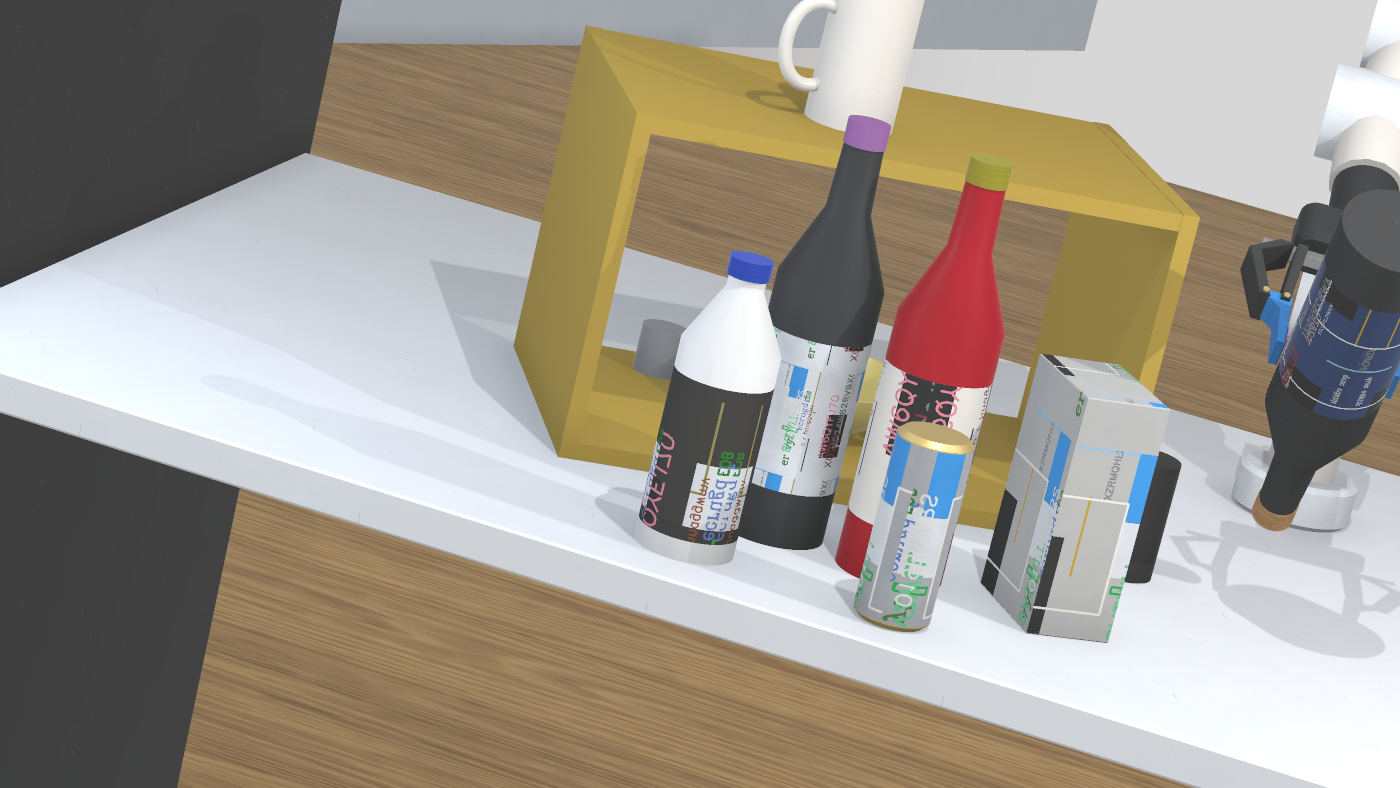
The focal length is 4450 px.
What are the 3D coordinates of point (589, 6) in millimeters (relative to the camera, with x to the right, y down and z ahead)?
(-190, -665, 7627)

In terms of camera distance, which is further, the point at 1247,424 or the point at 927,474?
the point at 1247,424

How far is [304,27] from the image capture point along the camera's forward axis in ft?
12.322

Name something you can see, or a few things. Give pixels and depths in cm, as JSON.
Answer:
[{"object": "box", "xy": [1074, 498], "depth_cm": 300.8}, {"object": "mug", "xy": [854, 58], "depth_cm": 319.0}]

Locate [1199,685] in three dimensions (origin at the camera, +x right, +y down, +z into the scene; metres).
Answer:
(0.338, 0.197, 3.011)

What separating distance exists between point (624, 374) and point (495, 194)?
315.6cm

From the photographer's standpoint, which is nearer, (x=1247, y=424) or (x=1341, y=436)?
(x=1341, y=436)

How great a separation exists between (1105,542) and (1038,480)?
2.51 inches

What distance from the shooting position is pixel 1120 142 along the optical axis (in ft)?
11.120

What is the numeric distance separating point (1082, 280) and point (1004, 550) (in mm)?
382

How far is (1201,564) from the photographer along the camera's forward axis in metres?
3.284

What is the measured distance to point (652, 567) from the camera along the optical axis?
298.6cm

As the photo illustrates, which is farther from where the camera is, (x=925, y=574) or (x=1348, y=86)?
(x=1348, y=86)

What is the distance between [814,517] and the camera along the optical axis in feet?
10.149

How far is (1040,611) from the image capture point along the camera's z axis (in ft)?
9.941

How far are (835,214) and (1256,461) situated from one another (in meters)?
0.563

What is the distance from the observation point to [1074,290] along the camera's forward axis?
3.419 m

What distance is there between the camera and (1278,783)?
9.465ft
